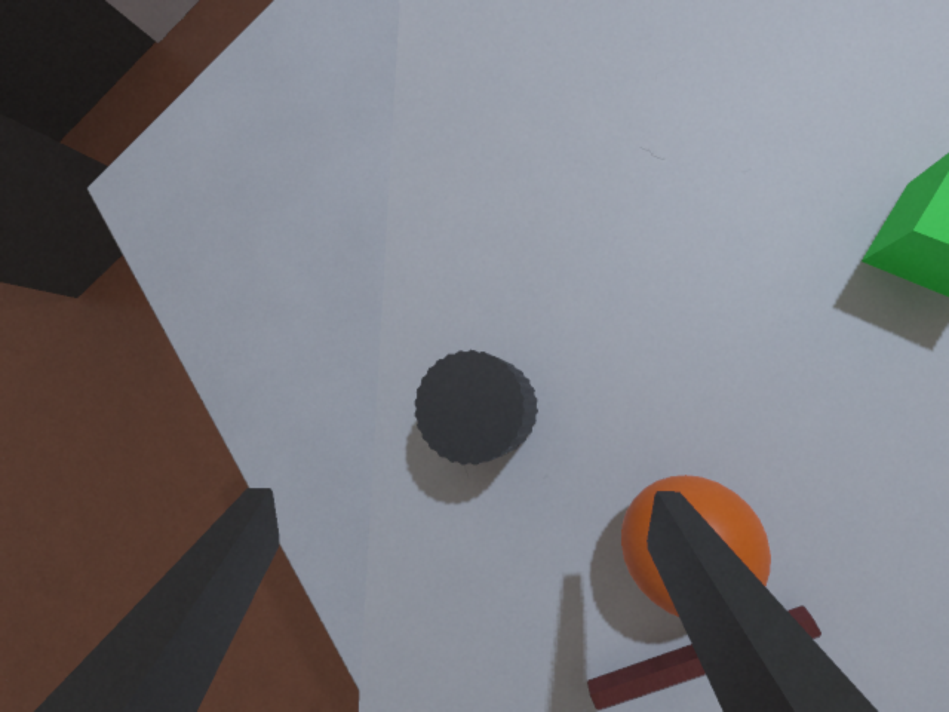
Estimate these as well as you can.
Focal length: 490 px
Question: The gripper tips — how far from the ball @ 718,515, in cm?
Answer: 6.9 centimeters

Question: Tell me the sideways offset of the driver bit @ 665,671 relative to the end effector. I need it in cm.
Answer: 6.2 centimeters to the right

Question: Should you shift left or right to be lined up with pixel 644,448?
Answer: right

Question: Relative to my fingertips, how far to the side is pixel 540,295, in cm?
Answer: 2.8 centimeters to the right

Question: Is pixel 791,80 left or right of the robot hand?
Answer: right

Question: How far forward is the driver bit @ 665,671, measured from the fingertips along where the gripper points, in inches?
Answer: 0.6 inches

